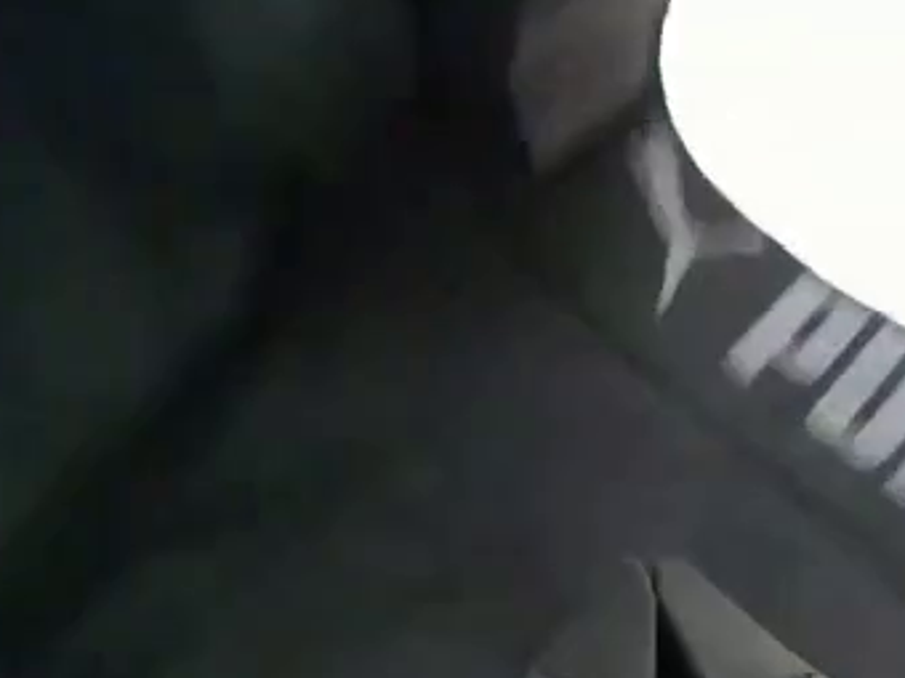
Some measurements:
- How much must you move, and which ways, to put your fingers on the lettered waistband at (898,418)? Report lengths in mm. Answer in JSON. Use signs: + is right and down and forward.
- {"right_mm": 53, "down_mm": -4, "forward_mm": 60}
